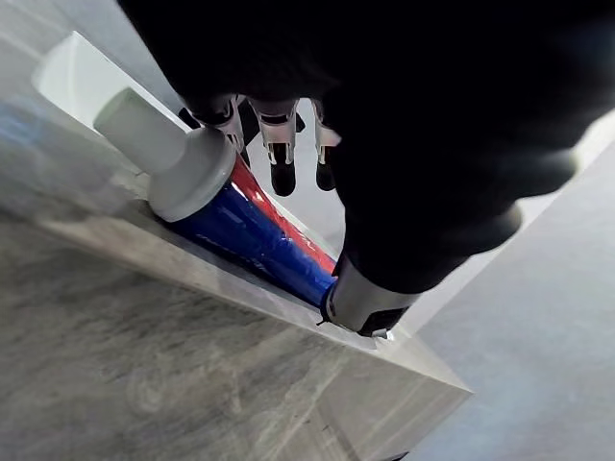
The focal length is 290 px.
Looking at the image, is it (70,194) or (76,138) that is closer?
(70,194)

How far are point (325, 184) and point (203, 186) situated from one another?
0.106 metres

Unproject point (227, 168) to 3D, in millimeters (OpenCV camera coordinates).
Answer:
(-29, -24, 96)

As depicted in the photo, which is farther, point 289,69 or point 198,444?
point 198,444

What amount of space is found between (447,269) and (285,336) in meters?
0.060

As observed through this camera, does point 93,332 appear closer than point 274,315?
Yes

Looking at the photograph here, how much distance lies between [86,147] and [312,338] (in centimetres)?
10.4

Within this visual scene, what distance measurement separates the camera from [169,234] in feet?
0.299

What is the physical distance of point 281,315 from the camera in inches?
3.96

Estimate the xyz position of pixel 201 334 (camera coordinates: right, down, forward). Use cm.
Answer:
(-3.2, 2.6, 8.1)

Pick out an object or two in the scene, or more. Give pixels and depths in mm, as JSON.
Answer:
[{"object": "white cap", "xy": [158, 154], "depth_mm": 92}]

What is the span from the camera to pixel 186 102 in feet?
0.290

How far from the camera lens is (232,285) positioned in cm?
9.0

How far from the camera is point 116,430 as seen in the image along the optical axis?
0.080 meters

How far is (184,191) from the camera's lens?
0.092 meters

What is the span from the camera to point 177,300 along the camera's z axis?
71 mm

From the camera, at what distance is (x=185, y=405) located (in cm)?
9.2

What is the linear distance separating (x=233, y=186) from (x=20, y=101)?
2.66 inches
